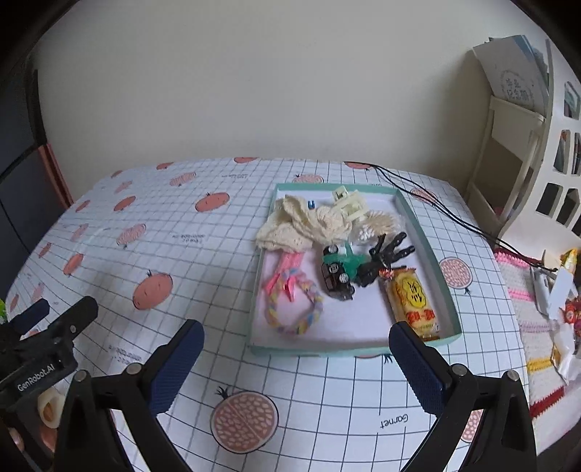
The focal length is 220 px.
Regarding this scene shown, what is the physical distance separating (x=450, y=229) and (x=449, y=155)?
0.956 feet

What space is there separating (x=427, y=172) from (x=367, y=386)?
57.6cm

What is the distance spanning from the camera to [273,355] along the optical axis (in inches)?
8.28

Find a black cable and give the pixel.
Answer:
(436,203)

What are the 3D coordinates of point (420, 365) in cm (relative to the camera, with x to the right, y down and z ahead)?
(5.0, 4.3, 7.1)

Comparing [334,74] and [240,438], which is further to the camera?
[334,74]

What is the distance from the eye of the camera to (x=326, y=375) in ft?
0.647

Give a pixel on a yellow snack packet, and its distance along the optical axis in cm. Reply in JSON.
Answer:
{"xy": [412, 300], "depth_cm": 21.8}

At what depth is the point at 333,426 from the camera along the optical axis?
6.31 inches

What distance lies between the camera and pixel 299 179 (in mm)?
457

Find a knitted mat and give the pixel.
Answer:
[545, 327]

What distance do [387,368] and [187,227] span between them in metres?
0.370

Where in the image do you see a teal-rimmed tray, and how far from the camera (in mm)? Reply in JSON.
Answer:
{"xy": [421, 232], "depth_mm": 293}

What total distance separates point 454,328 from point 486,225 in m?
0.375

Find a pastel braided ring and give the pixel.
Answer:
(294,312)

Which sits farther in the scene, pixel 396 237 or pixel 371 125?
pixel 371 125

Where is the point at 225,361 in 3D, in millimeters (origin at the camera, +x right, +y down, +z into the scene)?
(-73, 110, 209)

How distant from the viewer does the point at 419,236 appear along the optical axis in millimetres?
299

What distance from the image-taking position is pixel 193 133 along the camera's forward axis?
567 mm

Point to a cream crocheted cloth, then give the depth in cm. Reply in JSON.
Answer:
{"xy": [301, 225], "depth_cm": 24.4}

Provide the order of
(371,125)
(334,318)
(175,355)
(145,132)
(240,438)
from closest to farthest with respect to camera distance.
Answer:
(175,355) → (240,438) → (334,318) → (371,125) → (145,132)

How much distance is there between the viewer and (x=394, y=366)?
0.197 meters

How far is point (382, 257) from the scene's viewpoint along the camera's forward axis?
260mm
